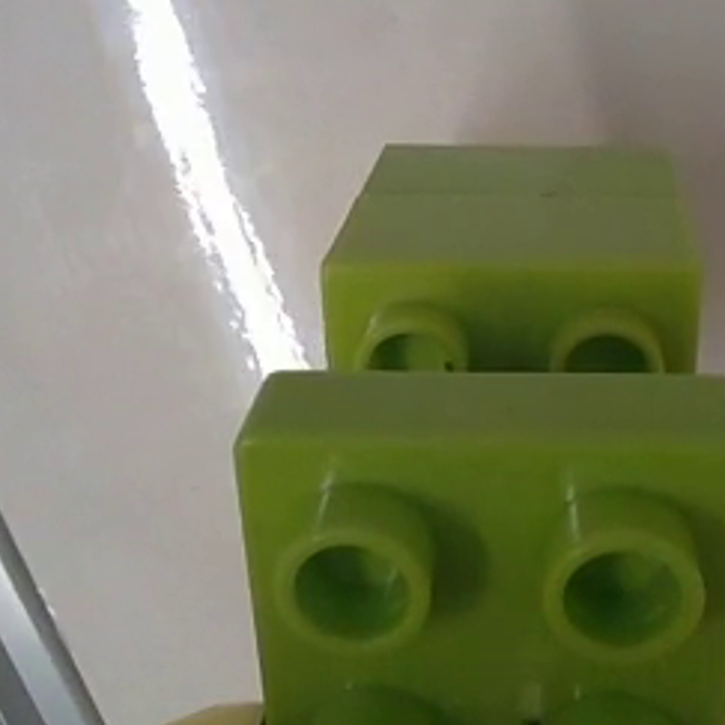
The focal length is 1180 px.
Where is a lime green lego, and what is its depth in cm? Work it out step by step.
Position in the image: (496, 556)
Endpoints: (267, 719), (723, 719)
Apparent span = 723 - 267 = 456 px
Real span ≈ 3.1 cm
Distance from the camera = focal length × real span / apparent span = 1180 × 3.1 / 456 = 8.0 cm
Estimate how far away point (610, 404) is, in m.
0.08
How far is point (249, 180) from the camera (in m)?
0.19
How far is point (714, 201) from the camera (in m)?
0.18
